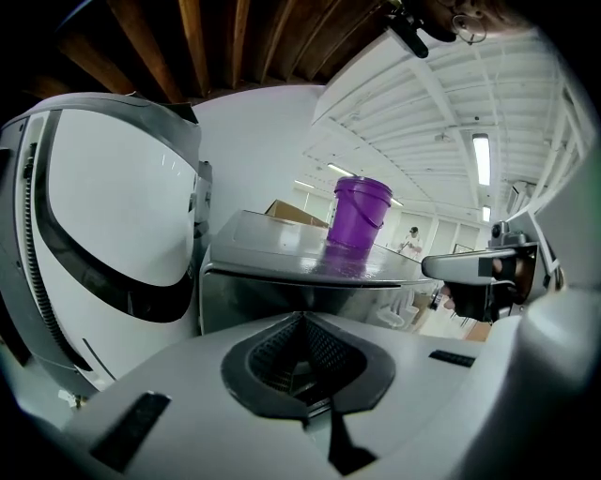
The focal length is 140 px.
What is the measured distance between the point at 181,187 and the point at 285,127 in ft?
4.951

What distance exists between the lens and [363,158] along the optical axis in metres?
2.905

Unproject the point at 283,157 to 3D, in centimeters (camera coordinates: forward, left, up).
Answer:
(139.9, 18.9, 90.9)

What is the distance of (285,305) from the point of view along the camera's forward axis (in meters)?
0.109

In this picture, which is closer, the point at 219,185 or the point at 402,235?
the point at 219,185

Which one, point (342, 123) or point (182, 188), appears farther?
point (342, 123)

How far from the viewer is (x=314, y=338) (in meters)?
0.091

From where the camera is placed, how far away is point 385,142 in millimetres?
2073

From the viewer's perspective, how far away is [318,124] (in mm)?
1924

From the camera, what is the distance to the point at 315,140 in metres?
2.783

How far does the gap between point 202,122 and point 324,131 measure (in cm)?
201.5

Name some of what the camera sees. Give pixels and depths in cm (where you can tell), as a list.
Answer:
- black band (104, 277)
- purple bucket (358, 214): 33.1 cm

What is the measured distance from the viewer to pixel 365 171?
3552 millimetres

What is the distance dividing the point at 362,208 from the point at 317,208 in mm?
7002

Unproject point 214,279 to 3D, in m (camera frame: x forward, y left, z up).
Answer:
(0.085, 0.057, -0.026)

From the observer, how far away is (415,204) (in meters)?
4.265

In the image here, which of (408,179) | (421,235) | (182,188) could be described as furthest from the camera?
(421,235)

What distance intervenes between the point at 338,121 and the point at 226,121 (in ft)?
6.283
